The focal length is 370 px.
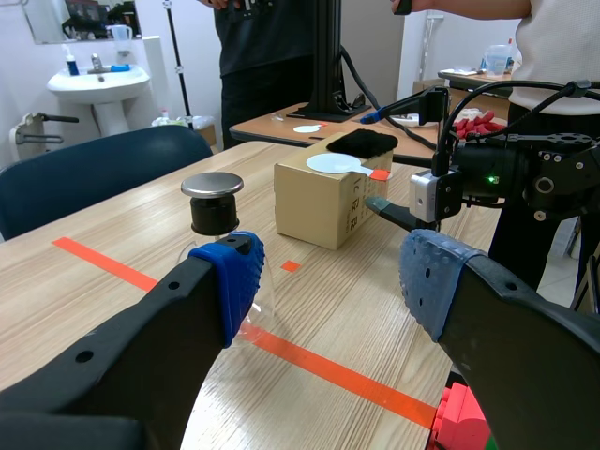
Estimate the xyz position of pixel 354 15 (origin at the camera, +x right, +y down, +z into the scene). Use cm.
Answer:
(35.7, -149.4, 250.8)

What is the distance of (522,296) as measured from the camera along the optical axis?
0.086 m

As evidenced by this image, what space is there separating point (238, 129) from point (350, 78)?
1.152 metres

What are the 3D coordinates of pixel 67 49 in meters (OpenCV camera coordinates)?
(-1.407, -1.098, 2.174)

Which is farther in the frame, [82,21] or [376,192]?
[82,21]

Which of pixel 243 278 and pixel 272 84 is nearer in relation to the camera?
pixel 243 278

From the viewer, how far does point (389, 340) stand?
1.148 ft

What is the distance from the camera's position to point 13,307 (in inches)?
15.79

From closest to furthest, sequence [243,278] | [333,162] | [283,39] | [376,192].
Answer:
[243,278]
[333,162]
[376,192]
[283,39]

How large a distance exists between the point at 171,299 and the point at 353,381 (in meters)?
0.259

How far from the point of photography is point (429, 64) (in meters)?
3.009

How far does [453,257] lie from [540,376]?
0.037 metres

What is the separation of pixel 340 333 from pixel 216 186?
185mm

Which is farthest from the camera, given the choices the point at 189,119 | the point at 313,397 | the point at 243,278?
the point at 189,119

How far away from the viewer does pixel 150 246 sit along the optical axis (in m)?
0.506

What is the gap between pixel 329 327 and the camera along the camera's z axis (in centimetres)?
36.8

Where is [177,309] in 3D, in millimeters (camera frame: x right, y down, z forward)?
(-31, 19, 91)

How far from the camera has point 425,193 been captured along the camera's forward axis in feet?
1.156

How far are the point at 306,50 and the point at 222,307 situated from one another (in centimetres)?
134.1

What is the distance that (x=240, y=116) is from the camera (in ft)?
4.545

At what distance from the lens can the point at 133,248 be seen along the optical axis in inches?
19.77

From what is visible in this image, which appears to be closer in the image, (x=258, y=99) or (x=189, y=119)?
(x=258, y=99)

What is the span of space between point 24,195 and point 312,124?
28.12 inches
